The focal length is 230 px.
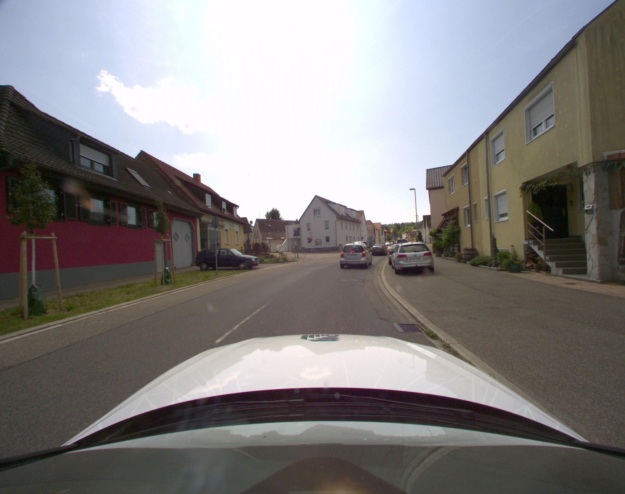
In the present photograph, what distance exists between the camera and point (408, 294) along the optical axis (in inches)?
271

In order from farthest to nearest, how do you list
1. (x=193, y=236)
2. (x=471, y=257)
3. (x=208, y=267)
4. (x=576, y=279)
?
(x=193, y=236) > (x=208, y=267) > (x=471, y=257) > (x=576, y=279)

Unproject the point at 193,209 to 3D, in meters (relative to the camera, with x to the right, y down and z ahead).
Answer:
(-9.92, -2.84, 18.74)

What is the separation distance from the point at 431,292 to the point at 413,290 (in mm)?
537

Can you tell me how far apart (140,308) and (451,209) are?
18.8 metres

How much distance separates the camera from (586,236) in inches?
262

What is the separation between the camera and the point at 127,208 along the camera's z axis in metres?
12.7

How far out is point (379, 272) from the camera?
1270 centimetres

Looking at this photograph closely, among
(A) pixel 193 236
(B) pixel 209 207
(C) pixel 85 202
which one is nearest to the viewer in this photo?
(C) pixel 85 202

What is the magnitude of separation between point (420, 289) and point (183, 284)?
9.04 m

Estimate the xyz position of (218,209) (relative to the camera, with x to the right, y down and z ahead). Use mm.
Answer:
(-10719, -3863, 25517)

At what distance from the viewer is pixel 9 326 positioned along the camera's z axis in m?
4.70

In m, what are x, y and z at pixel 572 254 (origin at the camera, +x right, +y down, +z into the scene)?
(8.71, 0.30, 7.98)

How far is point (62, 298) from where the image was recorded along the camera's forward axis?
7167mm

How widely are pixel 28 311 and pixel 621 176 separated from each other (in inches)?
577

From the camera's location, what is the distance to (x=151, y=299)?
275 inches

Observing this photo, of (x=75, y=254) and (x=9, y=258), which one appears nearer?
(x=9, y=258)

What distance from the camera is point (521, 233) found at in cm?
961

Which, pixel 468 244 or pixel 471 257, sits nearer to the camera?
pixel 471 257

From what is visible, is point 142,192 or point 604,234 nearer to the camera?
point 604,234

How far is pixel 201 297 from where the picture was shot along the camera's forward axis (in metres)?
7.10

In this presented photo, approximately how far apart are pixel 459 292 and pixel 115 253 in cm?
1508

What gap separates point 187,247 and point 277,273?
10.6m
